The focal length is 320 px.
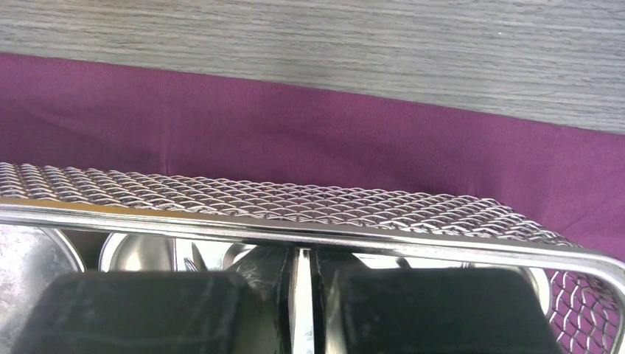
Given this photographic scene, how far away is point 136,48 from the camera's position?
5.44 inches

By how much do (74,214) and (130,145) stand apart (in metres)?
0.07

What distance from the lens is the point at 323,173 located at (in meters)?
0.15

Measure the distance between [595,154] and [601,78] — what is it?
34mm

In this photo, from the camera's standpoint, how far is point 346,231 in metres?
0.09

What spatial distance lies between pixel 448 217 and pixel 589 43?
10.4 cm

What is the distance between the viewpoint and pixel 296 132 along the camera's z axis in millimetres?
147

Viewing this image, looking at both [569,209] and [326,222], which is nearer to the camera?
[326,222]

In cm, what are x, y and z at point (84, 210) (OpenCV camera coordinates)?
(-6.1, 0.8, 8.5)

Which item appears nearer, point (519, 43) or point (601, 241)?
point (519, 43)

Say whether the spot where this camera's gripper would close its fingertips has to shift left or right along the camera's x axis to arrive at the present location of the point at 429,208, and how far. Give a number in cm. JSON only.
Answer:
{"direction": "right", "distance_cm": 4.9}

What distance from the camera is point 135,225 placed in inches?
3.36

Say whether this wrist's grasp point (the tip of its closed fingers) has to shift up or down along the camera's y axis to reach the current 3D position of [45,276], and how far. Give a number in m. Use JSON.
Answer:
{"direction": "down", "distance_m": 0.030}

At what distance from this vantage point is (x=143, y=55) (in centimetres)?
13.9

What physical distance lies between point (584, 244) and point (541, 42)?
10.3 centimetres

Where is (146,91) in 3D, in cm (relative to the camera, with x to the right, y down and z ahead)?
(-7.3, -4.1, 14.3)

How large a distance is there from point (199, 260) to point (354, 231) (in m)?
0.09

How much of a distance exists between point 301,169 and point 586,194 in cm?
13.9

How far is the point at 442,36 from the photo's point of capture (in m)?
0.14

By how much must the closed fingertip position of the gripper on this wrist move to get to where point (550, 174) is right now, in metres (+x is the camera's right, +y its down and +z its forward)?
(0.118, -0.021, 0.001)

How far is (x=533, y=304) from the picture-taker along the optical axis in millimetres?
32

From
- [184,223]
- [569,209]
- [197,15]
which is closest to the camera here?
[184,223]

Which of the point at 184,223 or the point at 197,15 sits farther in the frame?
the point at 197,15

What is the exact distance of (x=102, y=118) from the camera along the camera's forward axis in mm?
147

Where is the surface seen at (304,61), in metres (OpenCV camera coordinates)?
(-0.002, -0.052, 0.139)

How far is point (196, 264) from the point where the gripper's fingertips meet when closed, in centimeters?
5.5

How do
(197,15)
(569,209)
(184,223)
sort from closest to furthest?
(184,223), (197,15), (569,209)
